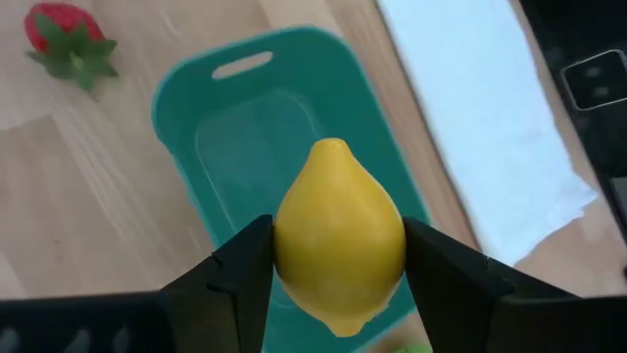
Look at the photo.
Direction check: does moving the yellow fruit @ <338, 225> to the teal tupperware @ <240, 123> mean going left or right in the image? Answer: Left
which way vertically in the image should the gripper go to move toward the teal tupperware @ <240, 123>, down or up? Answer: Up
To reach the yellow fruit @ <338, 225> in this image, which way should the teal tupperware @ <240, 123> go vertically? Answer: Down
camera-relative depth of the teal tupperware @ <240, 123> versus the yellow fruit @ <338, 225>: farther or closer? Answer: Farther
